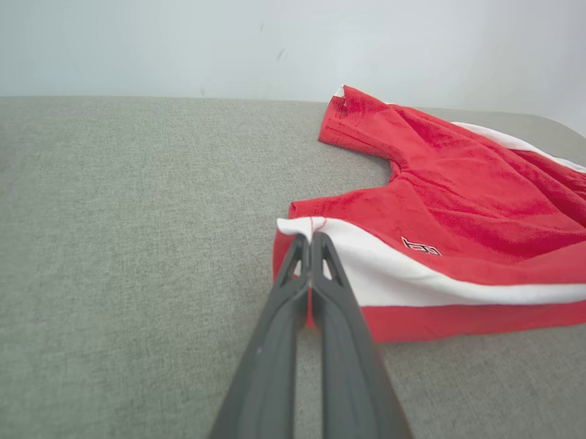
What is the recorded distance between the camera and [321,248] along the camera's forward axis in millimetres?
89

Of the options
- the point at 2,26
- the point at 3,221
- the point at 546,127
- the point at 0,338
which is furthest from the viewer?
the point at 546,127

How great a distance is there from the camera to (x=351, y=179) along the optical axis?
22.6 cm

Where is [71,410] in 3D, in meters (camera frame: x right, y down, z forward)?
(-0.080, 0.069, 0.109)

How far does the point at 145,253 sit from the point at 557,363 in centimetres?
23.0

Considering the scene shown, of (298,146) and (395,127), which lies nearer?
(298,146)

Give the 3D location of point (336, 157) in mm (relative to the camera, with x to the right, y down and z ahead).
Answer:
(36, -52, 246)

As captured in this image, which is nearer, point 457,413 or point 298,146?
point 457,413

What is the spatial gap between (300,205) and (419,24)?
485mm

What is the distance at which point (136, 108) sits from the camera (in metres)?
0.26

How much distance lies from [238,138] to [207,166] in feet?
0.16

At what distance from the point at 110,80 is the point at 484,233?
473 millimetres

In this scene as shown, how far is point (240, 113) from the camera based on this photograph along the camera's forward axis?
0.28m

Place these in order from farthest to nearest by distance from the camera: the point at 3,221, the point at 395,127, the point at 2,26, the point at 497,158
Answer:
the point at 2,26 > the point at 395,127 > the point at 497,158 > the point at 3,221

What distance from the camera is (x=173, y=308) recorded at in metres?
0.14

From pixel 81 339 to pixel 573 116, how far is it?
3.880 ft

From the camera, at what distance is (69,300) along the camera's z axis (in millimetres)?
133

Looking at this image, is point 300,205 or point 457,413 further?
point 300,205

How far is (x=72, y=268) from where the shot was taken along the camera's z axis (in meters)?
0.14

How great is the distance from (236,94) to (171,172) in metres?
0.32

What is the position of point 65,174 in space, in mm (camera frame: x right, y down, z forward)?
(-139, -27, 184)

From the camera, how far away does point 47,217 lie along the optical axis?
0.16m

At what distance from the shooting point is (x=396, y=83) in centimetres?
54.9
